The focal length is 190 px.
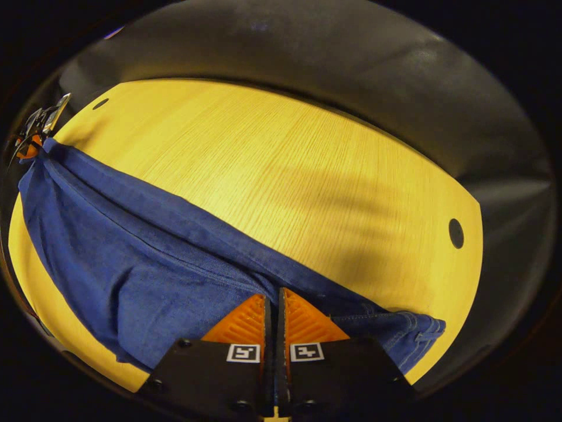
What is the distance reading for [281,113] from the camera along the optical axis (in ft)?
0.681

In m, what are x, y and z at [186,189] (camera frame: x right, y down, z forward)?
(-0.091, -0.024, 0.163)

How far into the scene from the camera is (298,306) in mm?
109

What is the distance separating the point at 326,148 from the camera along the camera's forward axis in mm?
193

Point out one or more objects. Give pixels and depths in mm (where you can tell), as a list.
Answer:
- jeans [146,257]
- table [309,175]: 178 mm

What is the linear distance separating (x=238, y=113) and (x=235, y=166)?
0.097 metres

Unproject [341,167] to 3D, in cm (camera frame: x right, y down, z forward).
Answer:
(6.3, -5.2, 18.6)

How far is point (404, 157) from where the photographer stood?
0.207 metres

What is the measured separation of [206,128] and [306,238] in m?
0.182

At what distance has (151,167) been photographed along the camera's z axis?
0.169m

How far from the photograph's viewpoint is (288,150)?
186 millimetres

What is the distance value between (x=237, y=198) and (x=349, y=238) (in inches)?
4.26

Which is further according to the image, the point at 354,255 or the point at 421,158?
the point at 421,158

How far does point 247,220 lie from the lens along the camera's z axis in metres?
0.157

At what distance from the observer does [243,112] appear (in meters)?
0.206

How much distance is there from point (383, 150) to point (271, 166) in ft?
0.492
